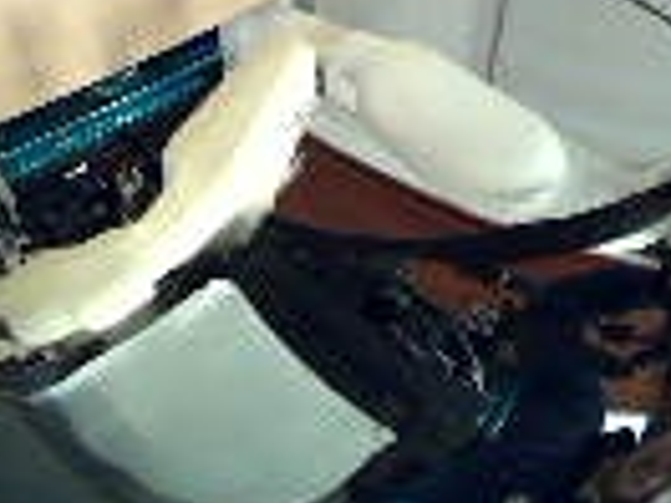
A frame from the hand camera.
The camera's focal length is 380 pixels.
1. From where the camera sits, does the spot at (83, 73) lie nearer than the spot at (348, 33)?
Yes
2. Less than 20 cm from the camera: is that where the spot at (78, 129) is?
No
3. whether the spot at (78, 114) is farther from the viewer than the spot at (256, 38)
No
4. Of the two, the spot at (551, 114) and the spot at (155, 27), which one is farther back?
The spot at (551, 114)
